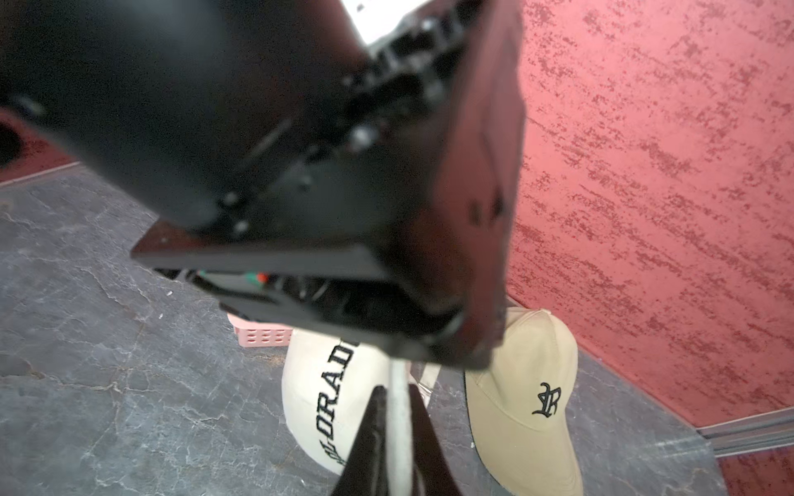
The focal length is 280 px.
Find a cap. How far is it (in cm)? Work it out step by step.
Location: (519, 393)
Opposite edges: (467, 404), (567, 401)
Apparent size = sqrt((567 - 467)^2 + (404 - 401)^2) = 100 px
Actual size: about 13.7 cm
Distance from the camera = focal length * actual size / apparent size = 280 * 13.7 / 100 = 38.4 cm
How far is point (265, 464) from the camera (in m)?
0.280
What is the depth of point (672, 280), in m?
0.455
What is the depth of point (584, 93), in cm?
38.4
